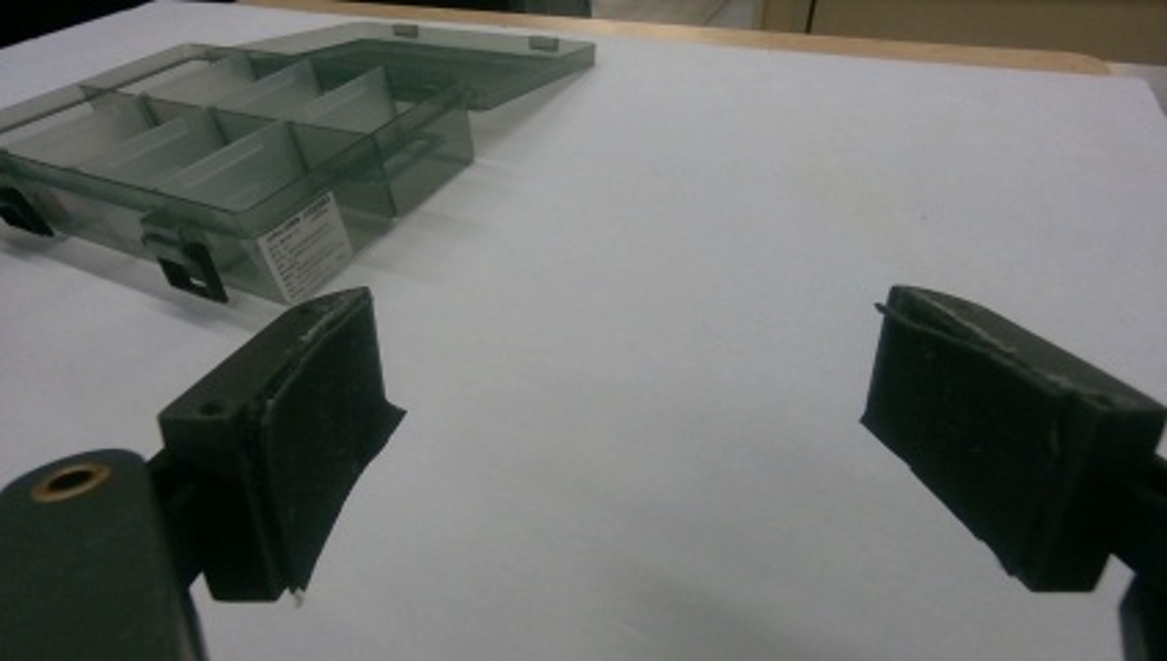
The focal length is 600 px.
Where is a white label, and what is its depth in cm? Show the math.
Location: (306, 249)
Endpoints: (272, 274), (343, 226)
Apparent span = √((343 − 272)² + (274 − 226)²) = 86 px
Actual span ≈ 3.3 cm
Distance = focal length × actual span / apparent span = 600 × 3.3 / 86 = 23.0 cm
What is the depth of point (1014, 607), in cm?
12.9
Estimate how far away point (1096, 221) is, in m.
0.227
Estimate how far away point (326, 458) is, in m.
0.081
